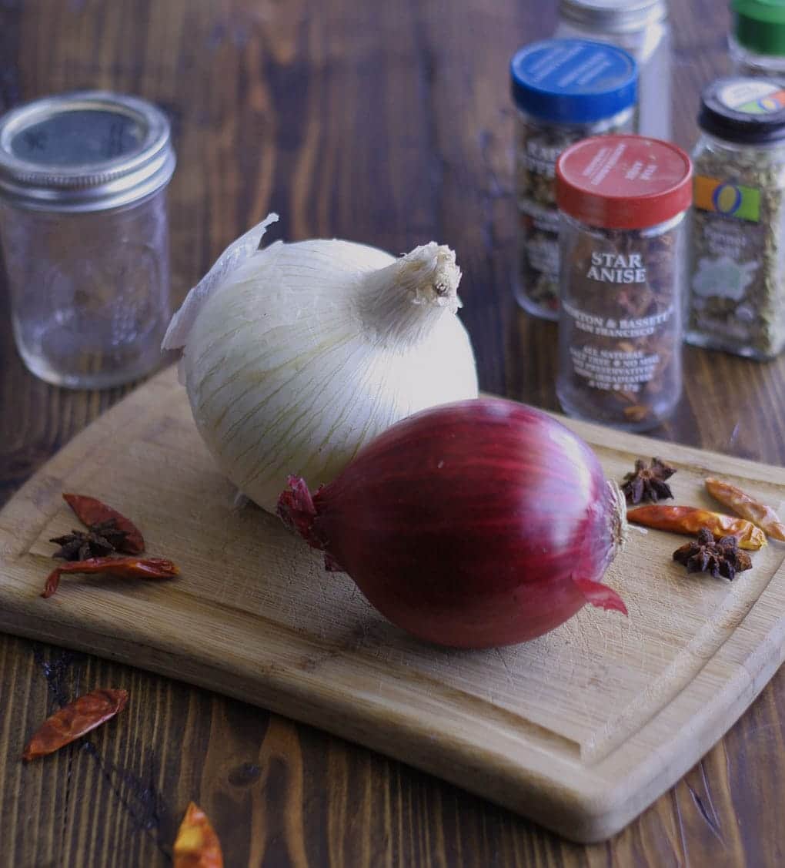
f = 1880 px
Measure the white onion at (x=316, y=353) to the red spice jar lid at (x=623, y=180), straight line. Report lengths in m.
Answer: roughly 0.143 m
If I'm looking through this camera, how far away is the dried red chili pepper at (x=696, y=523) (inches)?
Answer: roughly 24.4 in
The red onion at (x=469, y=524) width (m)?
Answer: roughly 0.072 m
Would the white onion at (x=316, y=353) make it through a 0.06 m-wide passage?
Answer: no
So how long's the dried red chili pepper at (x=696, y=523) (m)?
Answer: roughly 0.046 m
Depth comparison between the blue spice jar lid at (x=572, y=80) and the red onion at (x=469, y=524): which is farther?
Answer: the blue spice jar lid
